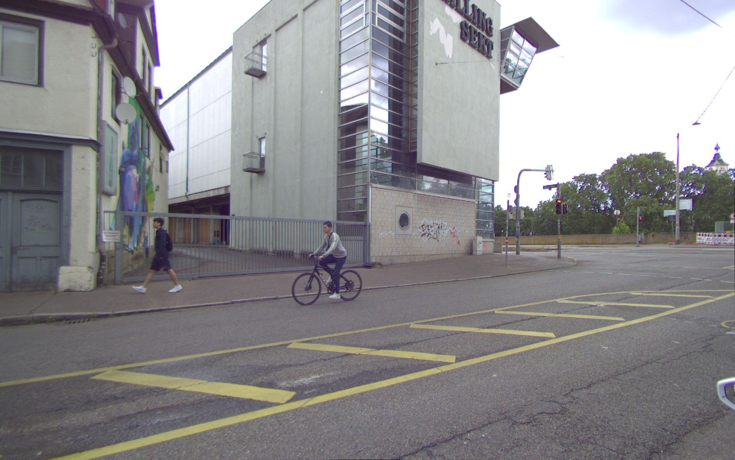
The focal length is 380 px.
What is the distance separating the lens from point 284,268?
14212 millimetres

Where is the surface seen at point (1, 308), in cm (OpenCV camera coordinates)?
(-681, 135, 697)

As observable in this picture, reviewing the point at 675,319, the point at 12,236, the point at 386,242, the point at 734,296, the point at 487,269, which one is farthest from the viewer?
the point at 386,242

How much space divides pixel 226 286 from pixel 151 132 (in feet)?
42.2

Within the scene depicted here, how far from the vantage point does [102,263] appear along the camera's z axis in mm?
10591

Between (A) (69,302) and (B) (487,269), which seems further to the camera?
(B) (487,269)

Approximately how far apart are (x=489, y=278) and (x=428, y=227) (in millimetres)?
8838

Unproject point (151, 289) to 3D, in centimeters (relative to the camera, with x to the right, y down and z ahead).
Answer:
(-553, 137, 951)

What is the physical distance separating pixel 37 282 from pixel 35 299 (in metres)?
1.90

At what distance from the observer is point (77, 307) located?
7.54 meters

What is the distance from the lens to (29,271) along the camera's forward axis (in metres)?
9.19

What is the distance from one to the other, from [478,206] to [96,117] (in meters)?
20.4

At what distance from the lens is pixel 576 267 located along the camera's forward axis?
50.1 ft

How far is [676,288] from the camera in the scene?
950 cm

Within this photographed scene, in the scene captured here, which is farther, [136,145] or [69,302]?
[136,145]

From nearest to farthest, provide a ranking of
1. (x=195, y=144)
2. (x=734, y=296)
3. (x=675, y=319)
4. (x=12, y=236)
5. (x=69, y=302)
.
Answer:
(x=675, y=319)
(x=69, y=302)
(x=734, y=296)
(x=12, y=236)
(x=195, y=144)

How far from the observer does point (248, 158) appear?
25.4 m

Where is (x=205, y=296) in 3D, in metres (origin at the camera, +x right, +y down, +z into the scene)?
(-3.91, 1.46, 8.96)

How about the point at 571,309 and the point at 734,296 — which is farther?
the point at 734,296

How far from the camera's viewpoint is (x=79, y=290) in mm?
8955

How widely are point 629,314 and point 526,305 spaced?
1717 mm

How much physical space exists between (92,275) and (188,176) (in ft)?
101

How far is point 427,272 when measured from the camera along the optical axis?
14203 millimetres
